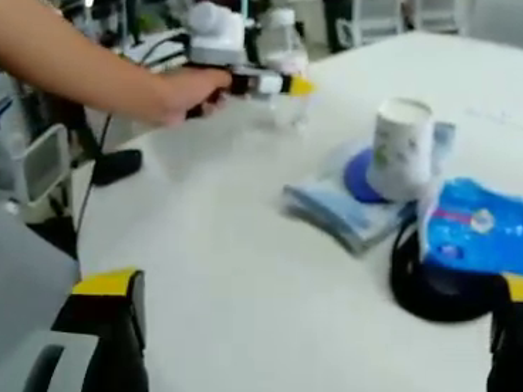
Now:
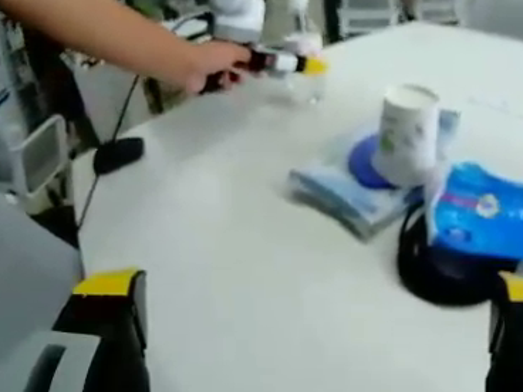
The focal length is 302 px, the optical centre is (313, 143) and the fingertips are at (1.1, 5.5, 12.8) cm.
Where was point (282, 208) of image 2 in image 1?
[276, 223]
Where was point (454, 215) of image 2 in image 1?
[446, 231]
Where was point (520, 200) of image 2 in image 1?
[516, 215]
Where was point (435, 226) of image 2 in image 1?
[427, 243]
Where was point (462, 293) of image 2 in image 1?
[456, 309]
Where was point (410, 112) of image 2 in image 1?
[403, 127]
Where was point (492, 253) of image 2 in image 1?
[486, 270]
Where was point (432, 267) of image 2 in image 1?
[426, 284]
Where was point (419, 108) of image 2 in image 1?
[412, 123]
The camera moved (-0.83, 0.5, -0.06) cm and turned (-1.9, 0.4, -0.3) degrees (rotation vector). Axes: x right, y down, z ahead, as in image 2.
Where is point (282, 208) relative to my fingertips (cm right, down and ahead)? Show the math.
Match in image 1: (276, 223)
Lens distortion: small
With the camera's turn undone = (276, 223) rotated by (1.9, -0.4, 0.3) degrees = (274, 212)
Disparity in x = 274 − 282 = -8 px, too small to triangulate
Depth ≈ 29.5 cm
Right of the camera = (x − centre x) × depth ÷ focal length = (282 − 313) × 29.5 ÷ 302 = -3.0 cm
Down from the camera = (y − centre y) × depth ÷ focal length = (208 − 143) × 29.5 ÷ 302 = 6.3 cm
From the fingertips = (right, down, depth) − fingertips = (-3.0, 6.3, 29.5) − (1.1, 5.5, 12.8) = (-4.1, 0.8, 16.7) cm
Is that point where the fingertips would close? no
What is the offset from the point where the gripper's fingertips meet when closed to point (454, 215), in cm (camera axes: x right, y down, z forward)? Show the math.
Match in image 1: (446, 231)
Lens distortion: significant, but it mostly cancels in the depth
With the camera's turn undone = (446, 231) rotated by (1.9, -0.4, 0.3) degrees = (442, 221)
Disparity in x = 442 − 454 = -12 px
Pixels from centre = 442 − 313 = 129 px
Depth = (focal length × move right − pixels from centre × move ahead) ÷ disparity = (302 × (-0.83) − 129 × (-0.06)) ÷ (-12) = (-250.66 − (-7.74)) ÷ (-12) = -242.92 ÷ (-12) = 20.2 cm
Right of the camera ≈ 10.4 cm
Down from the camera ≈ 5.3 cm
From the fingertips = (right, down, depth) − fingertips = (10.4, 5.3, 20.2) − (1.1, 5.5, 12.8) = (9.3, -0.2, 7.4) cm
Is that point where the fingertips would close? no
